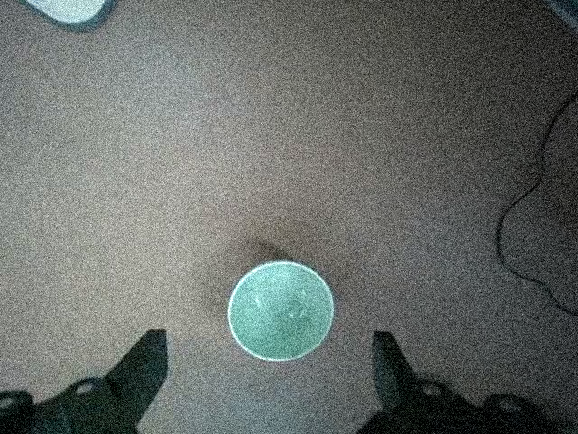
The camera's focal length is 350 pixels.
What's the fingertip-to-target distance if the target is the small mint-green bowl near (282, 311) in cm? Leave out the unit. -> 29.0
